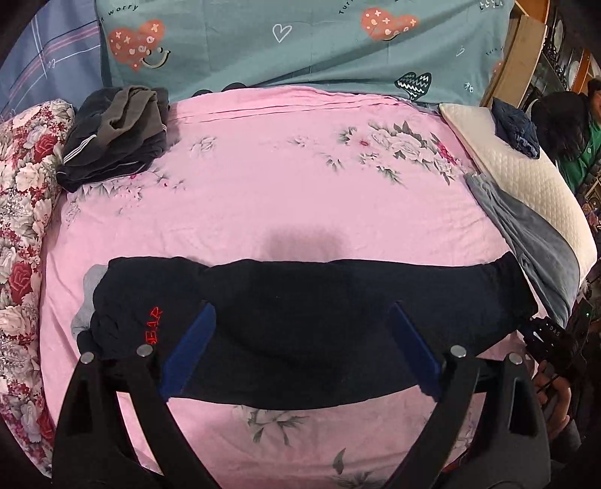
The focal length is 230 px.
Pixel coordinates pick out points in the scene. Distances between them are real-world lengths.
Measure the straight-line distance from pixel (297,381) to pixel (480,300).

Around 29.0 centimeters

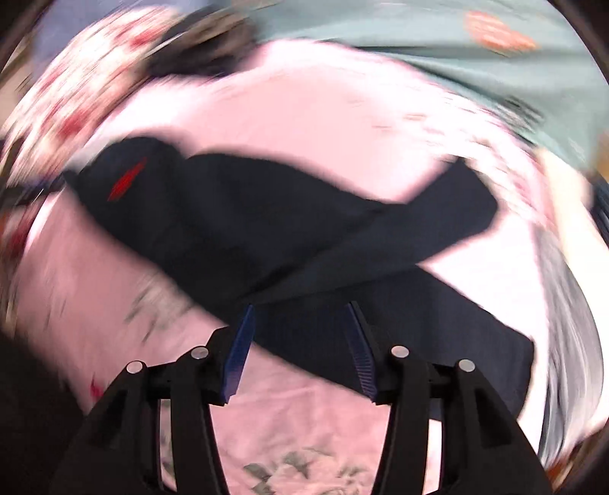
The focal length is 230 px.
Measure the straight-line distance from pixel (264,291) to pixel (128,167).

Around 20.8 centimeters

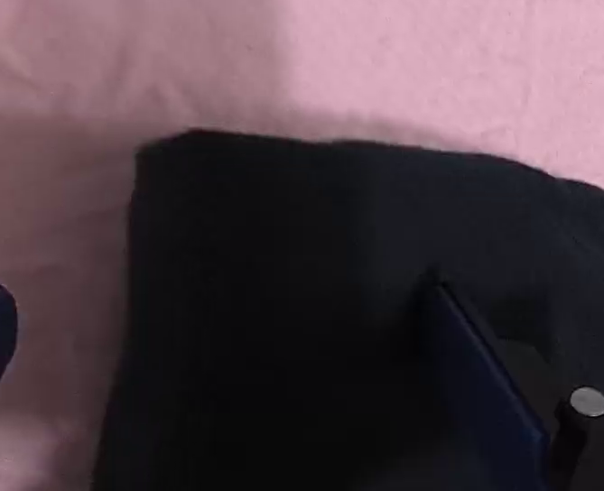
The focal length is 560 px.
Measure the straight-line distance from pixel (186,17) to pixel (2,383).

Around 12.5 centimeters

